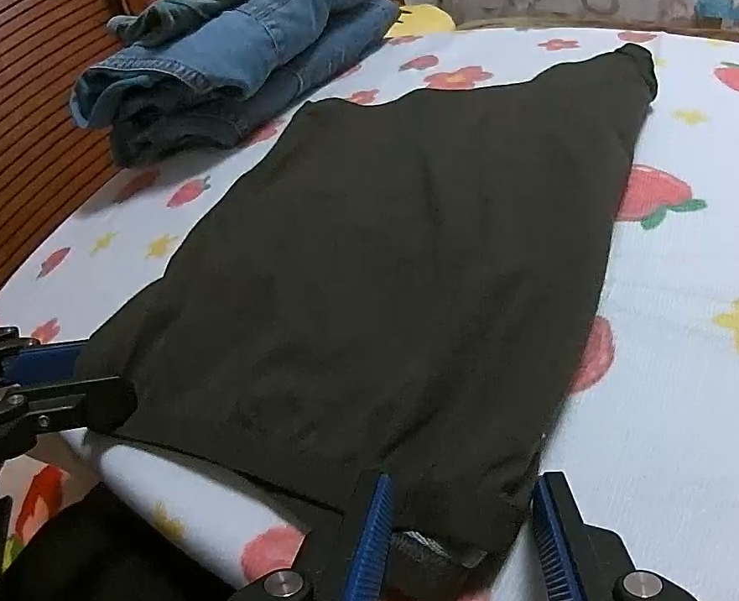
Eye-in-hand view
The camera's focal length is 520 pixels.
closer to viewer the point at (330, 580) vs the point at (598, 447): The point at (330, 580).
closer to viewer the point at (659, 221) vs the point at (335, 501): The point at (335, 501).
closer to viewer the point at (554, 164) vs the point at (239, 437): The point at (239, 437).
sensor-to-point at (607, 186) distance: 187 millimetres.
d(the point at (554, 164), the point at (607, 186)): 25 millimetres.
